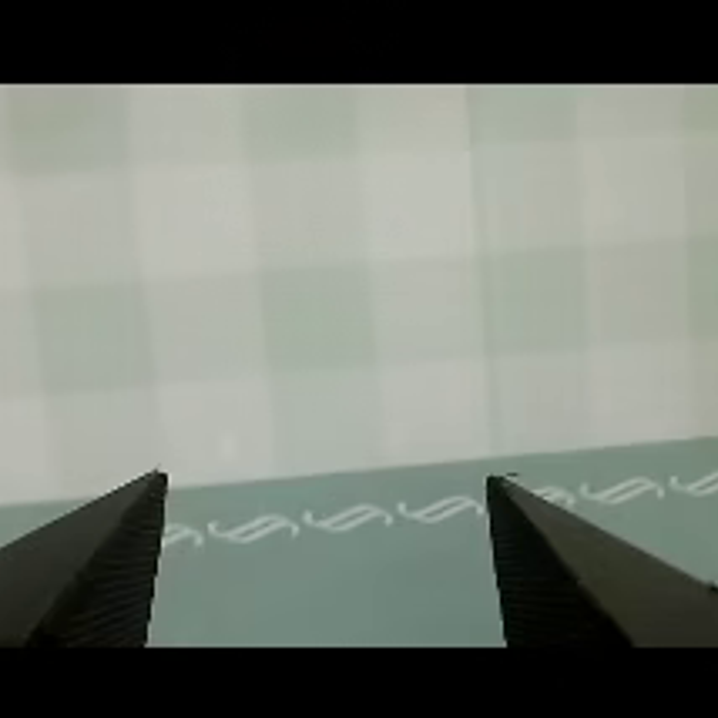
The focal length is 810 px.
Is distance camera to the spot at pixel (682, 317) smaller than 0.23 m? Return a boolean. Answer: false
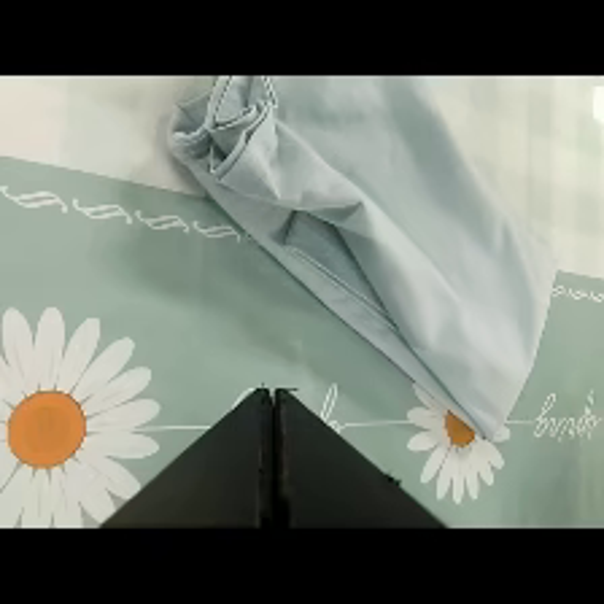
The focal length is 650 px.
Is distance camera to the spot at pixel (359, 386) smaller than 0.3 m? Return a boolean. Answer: false
